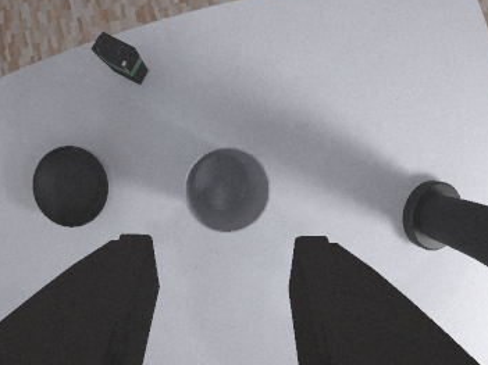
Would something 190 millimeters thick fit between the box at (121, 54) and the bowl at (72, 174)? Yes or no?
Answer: no
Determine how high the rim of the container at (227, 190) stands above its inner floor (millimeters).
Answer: 96
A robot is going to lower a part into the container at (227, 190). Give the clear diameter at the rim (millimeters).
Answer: 71
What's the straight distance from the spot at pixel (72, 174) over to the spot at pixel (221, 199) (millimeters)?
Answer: 171
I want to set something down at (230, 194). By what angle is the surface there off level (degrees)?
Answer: 0
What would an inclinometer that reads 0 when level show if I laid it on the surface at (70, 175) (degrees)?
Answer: 0
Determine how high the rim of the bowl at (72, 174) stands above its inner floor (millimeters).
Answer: 21
